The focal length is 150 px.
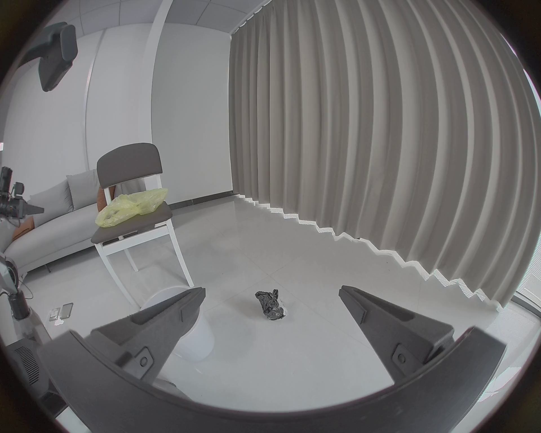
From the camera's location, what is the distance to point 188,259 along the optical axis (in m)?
0.938

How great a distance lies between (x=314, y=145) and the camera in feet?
3.840

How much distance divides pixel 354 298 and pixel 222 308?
0.722m

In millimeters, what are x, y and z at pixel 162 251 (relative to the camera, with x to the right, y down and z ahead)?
(-885, 274, 1014)

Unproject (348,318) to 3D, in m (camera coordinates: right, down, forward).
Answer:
(0.360, 0.462, 0.539)

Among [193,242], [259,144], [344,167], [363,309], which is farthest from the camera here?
[259,144]

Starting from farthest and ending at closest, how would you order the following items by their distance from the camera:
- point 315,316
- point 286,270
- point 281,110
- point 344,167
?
point 281,110 → point 344,167 → point 286,270 → point 315,316

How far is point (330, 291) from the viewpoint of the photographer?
69.4 centimetres

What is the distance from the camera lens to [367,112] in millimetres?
758

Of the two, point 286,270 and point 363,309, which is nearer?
point 363,309

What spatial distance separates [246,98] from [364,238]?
2.129 m

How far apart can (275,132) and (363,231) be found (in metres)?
1.301

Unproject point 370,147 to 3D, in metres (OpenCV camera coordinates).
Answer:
(0.682, -0.474, 0.818)

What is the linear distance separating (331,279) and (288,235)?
21.51 inches

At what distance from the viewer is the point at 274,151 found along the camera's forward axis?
1.523m

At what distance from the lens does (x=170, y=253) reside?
0.993 metres

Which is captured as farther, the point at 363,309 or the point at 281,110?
the point at 281,110

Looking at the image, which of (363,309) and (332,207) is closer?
(363,309)

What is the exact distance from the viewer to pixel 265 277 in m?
0.808

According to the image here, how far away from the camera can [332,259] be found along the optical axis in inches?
36.94

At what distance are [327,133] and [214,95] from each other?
6.190 ft

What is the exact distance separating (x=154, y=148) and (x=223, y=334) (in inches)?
41.23

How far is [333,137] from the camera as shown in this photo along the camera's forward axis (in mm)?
995
